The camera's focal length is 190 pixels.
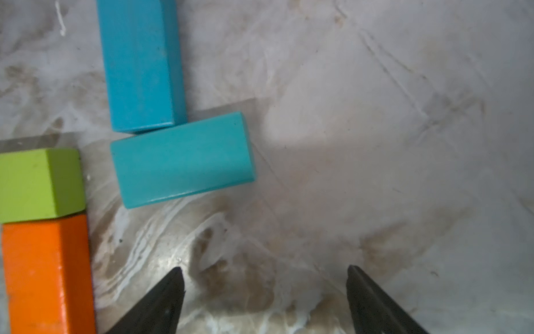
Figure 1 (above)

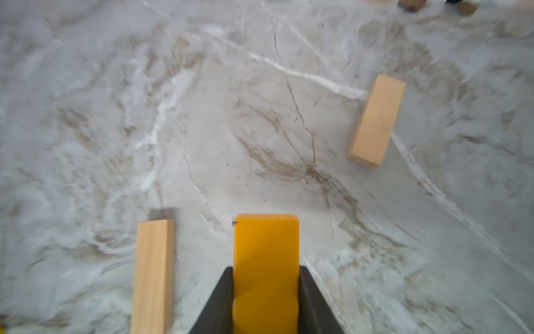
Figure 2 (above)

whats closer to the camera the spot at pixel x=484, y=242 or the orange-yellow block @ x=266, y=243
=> orange-yellow block @ x=266, y=243
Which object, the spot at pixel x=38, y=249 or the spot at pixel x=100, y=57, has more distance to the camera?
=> spot at pixel x=100, y=57
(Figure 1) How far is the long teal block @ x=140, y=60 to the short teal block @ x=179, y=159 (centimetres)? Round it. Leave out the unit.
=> 4
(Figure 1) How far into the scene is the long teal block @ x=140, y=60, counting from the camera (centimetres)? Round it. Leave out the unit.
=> 8
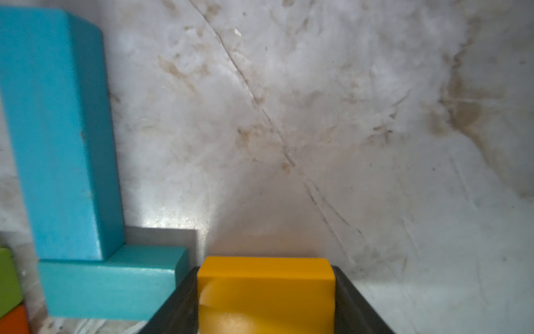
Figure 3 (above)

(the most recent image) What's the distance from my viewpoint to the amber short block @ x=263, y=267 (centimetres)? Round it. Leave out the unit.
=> 9
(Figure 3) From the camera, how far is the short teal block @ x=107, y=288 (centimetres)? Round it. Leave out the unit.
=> 9
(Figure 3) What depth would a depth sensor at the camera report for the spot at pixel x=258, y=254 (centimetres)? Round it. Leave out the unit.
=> 10
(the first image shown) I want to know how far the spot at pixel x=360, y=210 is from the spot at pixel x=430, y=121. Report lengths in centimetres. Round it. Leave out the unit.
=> 5
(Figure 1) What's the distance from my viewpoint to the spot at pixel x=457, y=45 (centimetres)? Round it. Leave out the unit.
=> 9
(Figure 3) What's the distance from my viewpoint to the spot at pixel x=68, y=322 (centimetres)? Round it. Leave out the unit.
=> 11
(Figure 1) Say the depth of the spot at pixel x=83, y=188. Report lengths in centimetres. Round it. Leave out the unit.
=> 10
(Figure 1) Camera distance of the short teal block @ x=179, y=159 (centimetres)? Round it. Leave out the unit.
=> 8
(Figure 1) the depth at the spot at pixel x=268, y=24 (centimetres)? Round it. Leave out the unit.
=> 9
